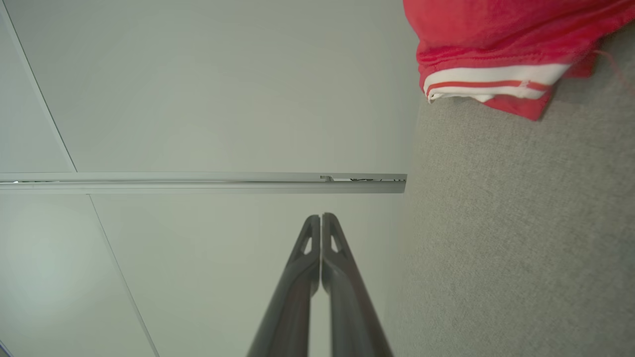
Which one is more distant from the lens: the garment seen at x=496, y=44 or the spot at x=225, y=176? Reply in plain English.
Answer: It would be the spot at x=225, y=176.
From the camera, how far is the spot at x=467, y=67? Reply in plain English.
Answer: It's roughly 15.0 centimeters from the lens.
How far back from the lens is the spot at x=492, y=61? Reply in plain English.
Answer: I'd estimate 13.4 centimeters.
